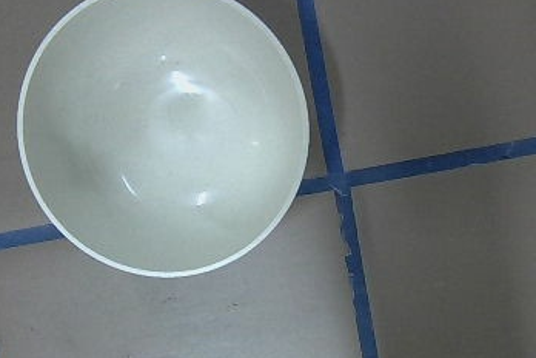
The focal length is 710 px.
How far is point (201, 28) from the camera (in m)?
0.391
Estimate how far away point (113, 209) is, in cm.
42.4
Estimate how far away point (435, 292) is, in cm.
44.7
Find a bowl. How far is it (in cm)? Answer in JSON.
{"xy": [162, 114], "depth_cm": 43.4}
